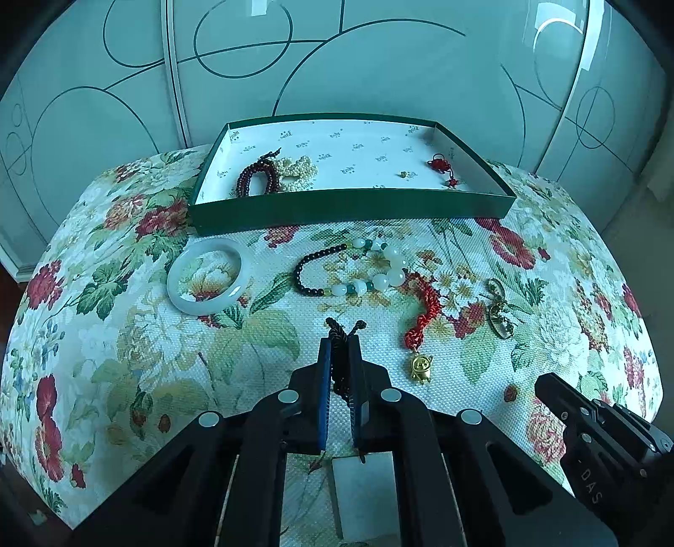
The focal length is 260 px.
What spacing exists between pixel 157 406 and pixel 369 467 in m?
0.134

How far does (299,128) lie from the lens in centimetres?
32.4

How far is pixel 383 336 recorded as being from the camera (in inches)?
6.46

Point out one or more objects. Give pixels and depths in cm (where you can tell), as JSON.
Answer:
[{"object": "floral tablecloth", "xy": [127, 337], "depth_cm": 14.3}, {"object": "green box", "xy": [349, 208], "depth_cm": 21.3}, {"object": "dark knotted cord", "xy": [338, 332]}]

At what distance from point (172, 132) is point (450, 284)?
48.2cm

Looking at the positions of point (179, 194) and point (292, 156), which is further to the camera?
point (292, 156)

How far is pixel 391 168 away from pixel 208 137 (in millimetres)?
313

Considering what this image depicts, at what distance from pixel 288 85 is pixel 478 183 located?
1.011ft

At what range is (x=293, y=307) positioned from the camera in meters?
0.173

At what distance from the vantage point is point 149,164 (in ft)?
0.971

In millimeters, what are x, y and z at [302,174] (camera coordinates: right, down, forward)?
(-39, -112, 253)

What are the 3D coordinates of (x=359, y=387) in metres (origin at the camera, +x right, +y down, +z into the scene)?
(0.007, 0.035, 0.081)

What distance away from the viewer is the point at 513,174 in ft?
1.142

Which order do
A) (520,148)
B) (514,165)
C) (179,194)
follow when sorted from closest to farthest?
(179,194)
(520,148)
(514,165)

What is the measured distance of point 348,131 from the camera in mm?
341

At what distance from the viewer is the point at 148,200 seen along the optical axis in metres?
0.235

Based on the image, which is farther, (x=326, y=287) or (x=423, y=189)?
(x=423, y=189)

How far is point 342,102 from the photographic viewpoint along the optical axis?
13.08 inches
